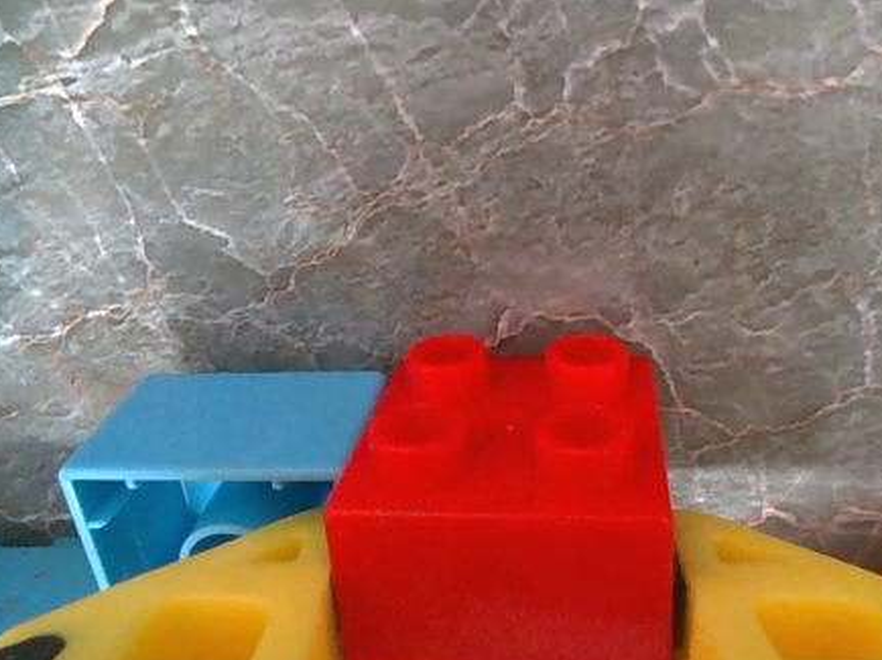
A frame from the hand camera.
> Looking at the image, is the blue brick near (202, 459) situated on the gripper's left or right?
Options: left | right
left
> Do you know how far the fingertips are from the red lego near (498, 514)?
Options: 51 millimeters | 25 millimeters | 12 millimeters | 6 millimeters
25 millimeters
